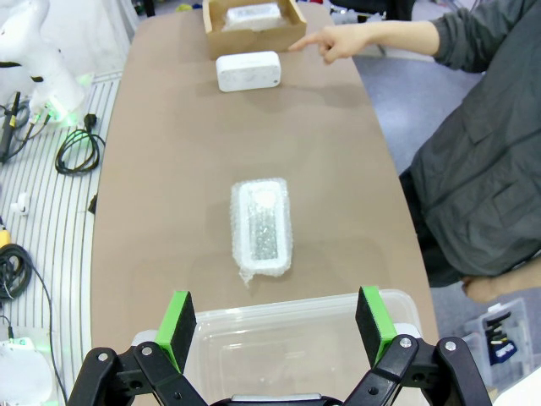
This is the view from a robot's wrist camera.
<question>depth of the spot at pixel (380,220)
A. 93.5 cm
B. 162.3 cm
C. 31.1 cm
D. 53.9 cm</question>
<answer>D</answer>
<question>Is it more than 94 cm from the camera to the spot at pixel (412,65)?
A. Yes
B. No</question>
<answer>A</answer>
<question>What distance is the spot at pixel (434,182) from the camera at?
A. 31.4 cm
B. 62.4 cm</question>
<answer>B</answer>
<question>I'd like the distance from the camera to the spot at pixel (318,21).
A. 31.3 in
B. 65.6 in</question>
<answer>A</answer>
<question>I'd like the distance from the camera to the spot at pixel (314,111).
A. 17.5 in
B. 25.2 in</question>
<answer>B</answer>
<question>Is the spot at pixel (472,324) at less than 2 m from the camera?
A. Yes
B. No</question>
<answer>A</answer>
